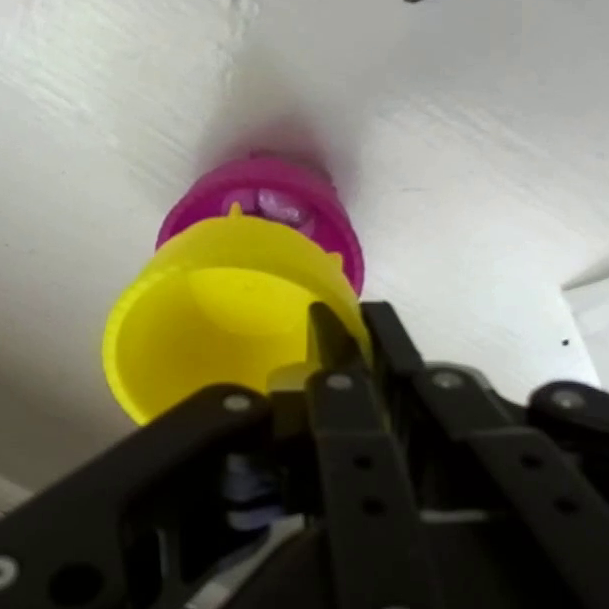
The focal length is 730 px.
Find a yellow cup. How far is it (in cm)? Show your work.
Position in the image: (162, 350)
Endpoints: (103, 347), (341, 270)
Apparent size = √((341 - 103)² + (347 - 270)²) = 250 px
Physical size ≈ 5.7 cm
Distance = focal length · physical size / apparent size = 730 · 5.7 / 250 = 16.6 cm
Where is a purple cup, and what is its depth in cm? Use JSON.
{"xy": [282, 192], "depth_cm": 19.6}
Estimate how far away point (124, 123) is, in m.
0.220
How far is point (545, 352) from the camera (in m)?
0.240
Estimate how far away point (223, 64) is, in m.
0.206
